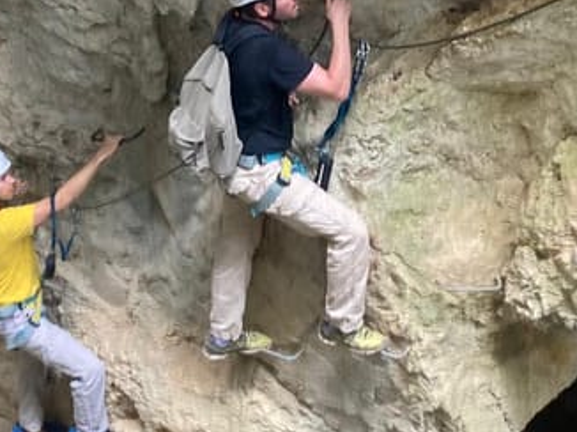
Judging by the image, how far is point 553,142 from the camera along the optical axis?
10.3 ft

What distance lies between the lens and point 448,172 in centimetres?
325

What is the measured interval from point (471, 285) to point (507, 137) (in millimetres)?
528

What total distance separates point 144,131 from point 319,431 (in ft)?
4.29

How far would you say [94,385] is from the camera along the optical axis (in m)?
3.75

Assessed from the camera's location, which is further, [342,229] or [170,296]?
[170,296]

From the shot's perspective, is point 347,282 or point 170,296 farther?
point 170,296

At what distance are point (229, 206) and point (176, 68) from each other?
1.80 ft

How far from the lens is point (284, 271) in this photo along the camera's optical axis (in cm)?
350

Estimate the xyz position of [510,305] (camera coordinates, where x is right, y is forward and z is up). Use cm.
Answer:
(75, 321, -31)

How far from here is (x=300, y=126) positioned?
3.24 meters

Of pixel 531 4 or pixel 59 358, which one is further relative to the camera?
pixel 59 358

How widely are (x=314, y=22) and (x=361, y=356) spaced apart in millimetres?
1187

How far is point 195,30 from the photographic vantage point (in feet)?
10.7

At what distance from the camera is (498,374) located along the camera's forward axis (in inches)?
138

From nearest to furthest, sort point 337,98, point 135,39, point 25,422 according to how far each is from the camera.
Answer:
point 337,98 < point 135,39 < point 25,422

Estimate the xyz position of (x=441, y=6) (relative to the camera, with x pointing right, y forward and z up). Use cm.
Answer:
(50, 305, 69)

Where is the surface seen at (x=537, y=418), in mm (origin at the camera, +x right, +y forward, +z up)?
(1725, 6595, -1404)

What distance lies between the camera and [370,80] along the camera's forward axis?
124 inches

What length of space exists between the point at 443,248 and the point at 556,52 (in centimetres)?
78

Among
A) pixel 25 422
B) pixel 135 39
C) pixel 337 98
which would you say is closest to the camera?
pixel 337 98

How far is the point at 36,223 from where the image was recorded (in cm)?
338

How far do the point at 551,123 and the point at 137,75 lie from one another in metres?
1.46
